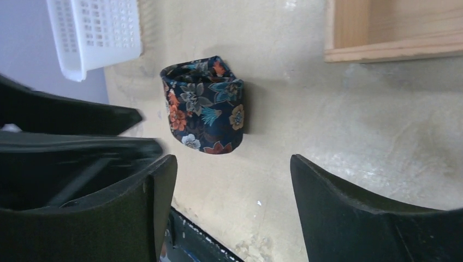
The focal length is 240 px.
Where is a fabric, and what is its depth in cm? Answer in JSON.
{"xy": [203, 87], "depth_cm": 20.8}
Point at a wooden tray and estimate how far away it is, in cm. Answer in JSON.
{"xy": [380, 30], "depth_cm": 14.7}
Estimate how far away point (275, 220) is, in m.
0.253
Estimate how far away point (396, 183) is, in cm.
15.9
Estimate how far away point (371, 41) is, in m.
0.151
